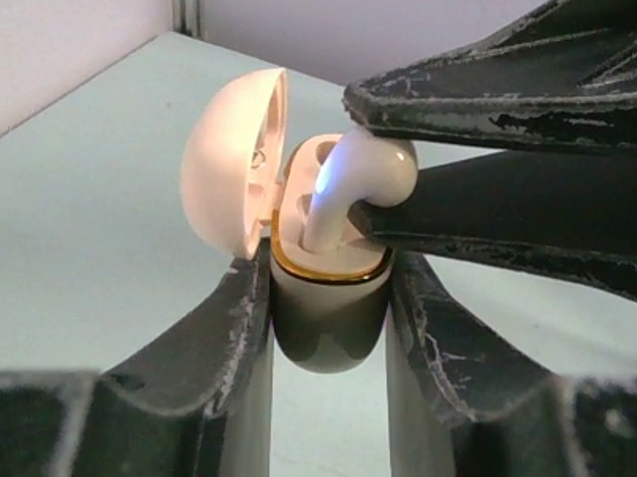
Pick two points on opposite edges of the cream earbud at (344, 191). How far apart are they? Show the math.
Real span ≈ 1.4 cm
Opposite edges: (316, 184), (391, 205)
Span in pixels = √((391 − 316)² + (205 − 184)²) = 78 px
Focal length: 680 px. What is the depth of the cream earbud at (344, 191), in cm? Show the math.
Distance = focal length × real span / span in pixels = 680 × 1.4 / 78 = 12.2 cm
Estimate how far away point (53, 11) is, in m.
0.69
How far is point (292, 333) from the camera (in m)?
0.12
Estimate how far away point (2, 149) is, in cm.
64.5
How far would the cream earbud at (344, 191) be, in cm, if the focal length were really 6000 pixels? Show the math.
Distance = focal length × real span / span in pixels = 6000 × 1.4 / 78 = 107.7 cm
